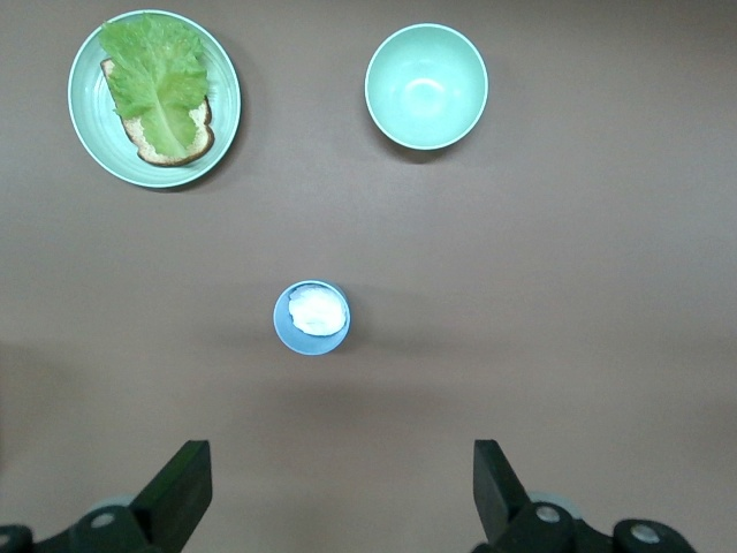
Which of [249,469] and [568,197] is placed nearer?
[568,197]

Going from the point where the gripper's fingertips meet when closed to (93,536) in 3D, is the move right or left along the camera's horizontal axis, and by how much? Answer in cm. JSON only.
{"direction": "left", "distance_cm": 5.1}

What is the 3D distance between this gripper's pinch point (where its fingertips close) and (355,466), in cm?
47.0

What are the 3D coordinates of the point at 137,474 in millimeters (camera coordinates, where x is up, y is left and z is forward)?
(-260, 316, 597)

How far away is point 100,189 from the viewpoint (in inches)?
21.71

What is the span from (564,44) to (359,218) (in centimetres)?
32.3

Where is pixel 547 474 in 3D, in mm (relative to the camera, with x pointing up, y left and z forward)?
(-260, -237, 599)

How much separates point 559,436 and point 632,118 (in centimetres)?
41.6

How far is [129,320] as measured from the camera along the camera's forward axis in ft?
1.875

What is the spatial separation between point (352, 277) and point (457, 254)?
0.443 feet

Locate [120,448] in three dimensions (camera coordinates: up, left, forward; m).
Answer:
(-0.224, 0.337, 0.593)

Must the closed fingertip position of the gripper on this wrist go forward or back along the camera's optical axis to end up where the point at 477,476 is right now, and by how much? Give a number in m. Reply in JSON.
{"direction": "back", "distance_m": 0.018}

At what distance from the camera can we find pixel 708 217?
558mm

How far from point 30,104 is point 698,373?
91.1 centimetres

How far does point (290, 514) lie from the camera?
1.984 ft

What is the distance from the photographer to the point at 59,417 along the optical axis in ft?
1.925

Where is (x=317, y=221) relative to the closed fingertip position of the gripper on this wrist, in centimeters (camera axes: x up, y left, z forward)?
(13.7, 5.8, 39.3)

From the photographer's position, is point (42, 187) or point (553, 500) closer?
point (42, 187)

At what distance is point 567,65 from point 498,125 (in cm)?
10.8

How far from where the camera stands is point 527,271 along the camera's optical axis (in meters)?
0.565

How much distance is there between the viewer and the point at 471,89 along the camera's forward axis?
517mm

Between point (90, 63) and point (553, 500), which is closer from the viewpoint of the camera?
point (90, 63)

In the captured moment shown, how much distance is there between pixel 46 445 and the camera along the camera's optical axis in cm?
59.1

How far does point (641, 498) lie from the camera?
603mm

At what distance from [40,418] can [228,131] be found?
45.3 centimetres
